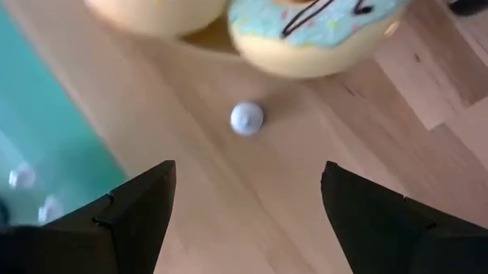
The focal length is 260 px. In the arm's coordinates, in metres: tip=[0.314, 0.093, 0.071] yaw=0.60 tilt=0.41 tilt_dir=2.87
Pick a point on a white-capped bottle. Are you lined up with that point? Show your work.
White-capped bottle: pixel (247, 118)
Where the gripper would land: (272, 154)
Gap right in the image ~ -0.009 m
Gap up in the image ~ 0.024 m
Image right, in the arm's axes = (cos(yaw), sin(yaw)) = (cos(0.60), sin(0.60)) = (0.825, 0.565)
Image up, in the arm's axes = (-sin(yaw), cos(yaw)) = (-0.565, 0.825)
Move = gap right * image right + gap up * image up = -0.009 * (0.825, 0.565) + 0.024 * (-0.565, 0.825) = (-0.021, 0.015) m
Target = tip + move = (0.314, 0.093) + (-0.021, 0.015) = (0.293, 0.108) m
Length of the move = sqrt((-0.021)**2 + 0.015**2) = 0.026 m
Lined up (within 0.02 m)? 0.026 >= 0.02, so no
